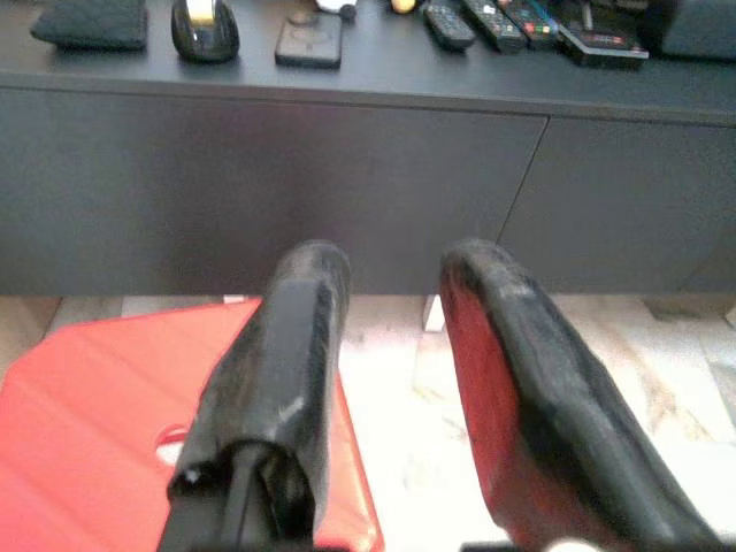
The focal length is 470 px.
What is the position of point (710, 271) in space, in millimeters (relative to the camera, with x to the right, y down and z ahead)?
(586, 3, 805)

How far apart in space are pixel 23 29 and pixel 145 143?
185 millimetres

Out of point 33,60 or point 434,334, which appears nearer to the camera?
point 33,60

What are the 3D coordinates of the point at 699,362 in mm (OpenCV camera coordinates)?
(716, 202, 1015)

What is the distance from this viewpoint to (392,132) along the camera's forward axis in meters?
0.54

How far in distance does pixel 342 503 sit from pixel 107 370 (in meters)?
0.21

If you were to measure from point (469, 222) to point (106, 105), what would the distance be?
0.46 meters

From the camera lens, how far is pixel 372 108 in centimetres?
51.8

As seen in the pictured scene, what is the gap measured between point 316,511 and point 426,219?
0.59 meters

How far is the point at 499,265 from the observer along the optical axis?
0.08 meters

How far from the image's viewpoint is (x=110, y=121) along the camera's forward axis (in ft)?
1.62

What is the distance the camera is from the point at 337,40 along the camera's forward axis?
56.5cm

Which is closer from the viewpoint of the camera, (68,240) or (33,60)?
(33,60)

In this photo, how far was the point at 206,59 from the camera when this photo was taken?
503 mm

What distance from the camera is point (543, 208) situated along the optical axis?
0.65 meters

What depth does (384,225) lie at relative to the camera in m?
0.64

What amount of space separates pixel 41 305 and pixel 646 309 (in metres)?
1.30

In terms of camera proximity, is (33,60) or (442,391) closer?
(33,60)

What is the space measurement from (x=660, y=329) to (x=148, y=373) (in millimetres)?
1098

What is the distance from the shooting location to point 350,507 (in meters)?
0.32

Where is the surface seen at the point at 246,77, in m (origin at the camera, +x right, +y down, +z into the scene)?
(-0.133, -0.205, 0.495)

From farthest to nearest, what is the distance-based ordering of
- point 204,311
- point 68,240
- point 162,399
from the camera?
1. point 68,240
2. point 204,311
3. point 162,399

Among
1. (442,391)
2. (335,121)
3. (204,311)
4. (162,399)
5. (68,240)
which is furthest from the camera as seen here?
(442,391)
